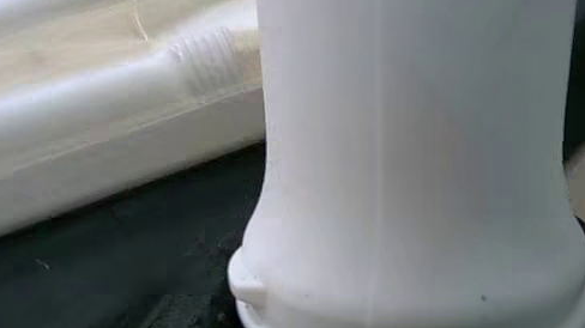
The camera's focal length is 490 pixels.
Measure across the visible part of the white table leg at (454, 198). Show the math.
Actual span: about 4.1 cm
Opposite edges: (259, 198), (567, 198)
Span in pixels = 567 - 259 = 308 px
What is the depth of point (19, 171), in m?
0.232
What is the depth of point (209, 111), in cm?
24.9
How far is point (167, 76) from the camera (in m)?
0.246
